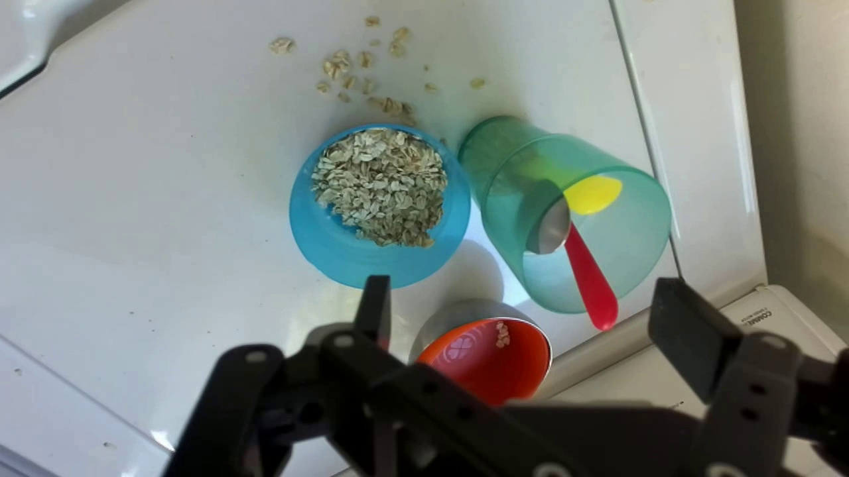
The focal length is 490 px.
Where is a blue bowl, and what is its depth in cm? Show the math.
Location: (346, 257)
Opposite edges: (290, 206), (469, 206)
Apparent span = 469 - 290 = 179 px
Real span ≈ 12.1 cm
Depth = focal length × real span / apparent span = 490 × 12.1 / 179 = 33.1 cm
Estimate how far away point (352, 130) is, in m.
0.298
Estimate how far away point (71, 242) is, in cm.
34.0
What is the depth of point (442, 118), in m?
0.347
